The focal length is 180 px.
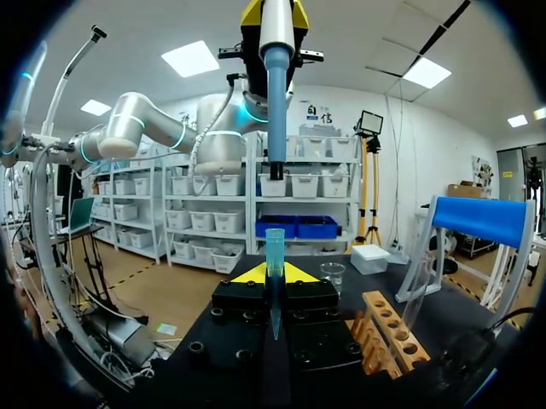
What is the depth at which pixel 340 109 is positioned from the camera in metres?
2.28

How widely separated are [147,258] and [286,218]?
2.21 metres

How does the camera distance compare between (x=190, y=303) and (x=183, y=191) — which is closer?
(x=190, y=303)

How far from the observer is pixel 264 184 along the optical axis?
5.978 feet

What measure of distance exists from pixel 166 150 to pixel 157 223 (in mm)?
1080

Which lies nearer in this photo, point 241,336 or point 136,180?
point 241,336

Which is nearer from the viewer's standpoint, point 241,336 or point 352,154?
point 241,336

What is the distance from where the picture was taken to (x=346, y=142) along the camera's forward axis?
176.4 cm

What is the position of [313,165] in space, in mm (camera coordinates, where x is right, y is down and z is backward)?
(455, -408, -2170)

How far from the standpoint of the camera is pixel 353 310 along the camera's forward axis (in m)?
0.33

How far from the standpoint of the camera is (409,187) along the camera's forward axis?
87.28 inches

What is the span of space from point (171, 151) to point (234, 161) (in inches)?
84.65

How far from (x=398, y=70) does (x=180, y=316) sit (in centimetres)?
362.2

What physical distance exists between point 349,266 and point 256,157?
1.52 metres

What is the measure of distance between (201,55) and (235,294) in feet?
7.81

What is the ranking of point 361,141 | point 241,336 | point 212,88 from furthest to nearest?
point 212,88
point 361,141
point 241,336

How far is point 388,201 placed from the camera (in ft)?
7.39

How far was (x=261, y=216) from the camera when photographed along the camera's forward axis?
2.35m

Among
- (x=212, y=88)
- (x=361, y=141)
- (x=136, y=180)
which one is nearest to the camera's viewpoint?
(x=361, y=141)

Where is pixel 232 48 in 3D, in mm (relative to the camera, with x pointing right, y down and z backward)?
(-57, -192, -166)

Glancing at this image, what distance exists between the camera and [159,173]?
7.470 ft

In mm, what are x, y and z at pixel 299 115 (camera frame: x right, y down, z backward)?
(314, -1171, -2332)

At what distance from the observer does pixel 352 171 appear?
2075mm
